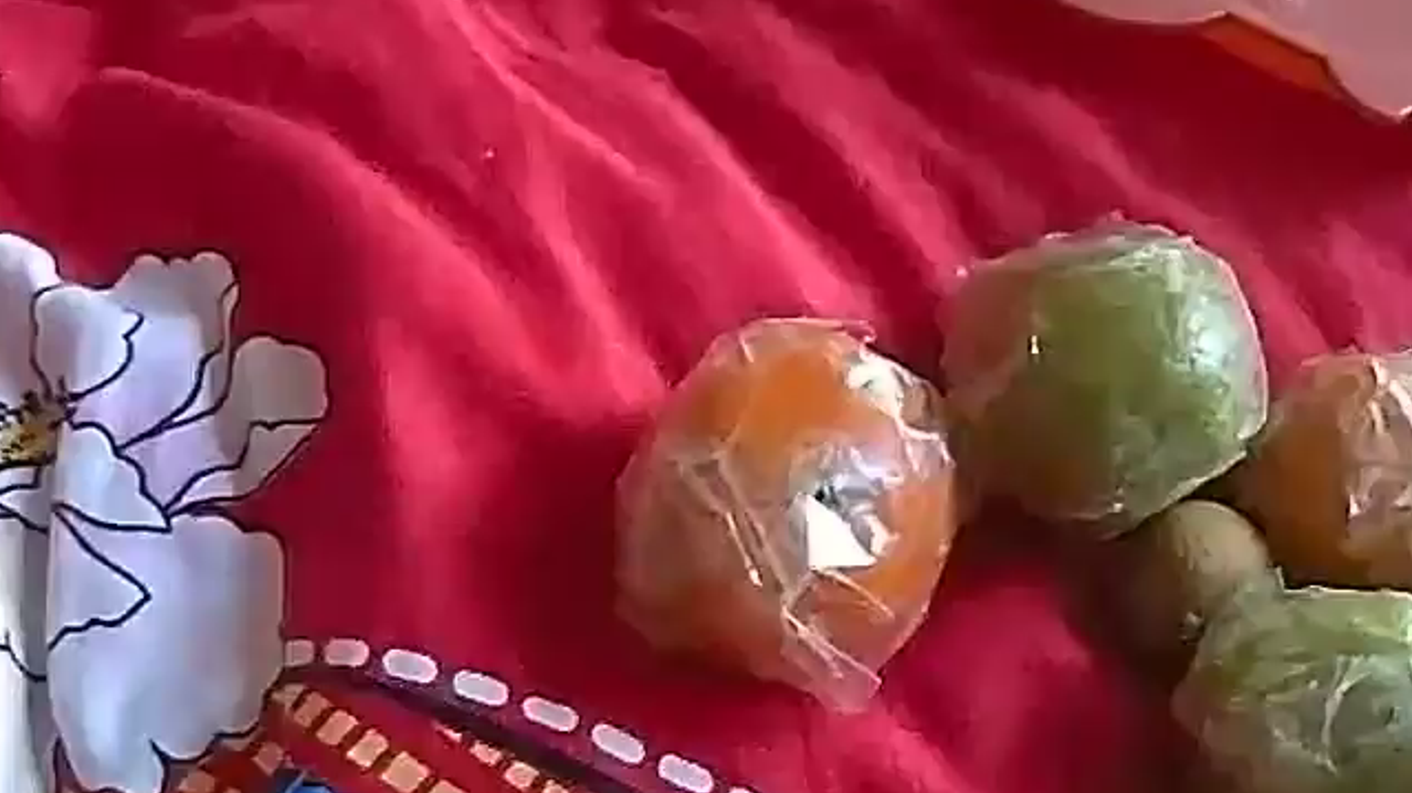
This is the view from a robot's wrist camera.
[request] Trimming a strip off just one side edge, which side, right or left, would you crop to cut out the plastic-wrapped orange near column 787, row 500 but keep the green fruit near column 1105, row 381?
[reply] left
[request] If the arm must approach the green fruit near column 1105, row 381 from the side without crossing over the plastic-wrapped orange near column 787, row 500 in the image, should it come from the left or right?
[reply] right
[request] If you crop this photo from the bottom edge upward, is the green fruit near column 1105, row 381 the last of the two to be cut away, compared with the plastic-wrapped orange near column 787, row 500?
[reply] yes
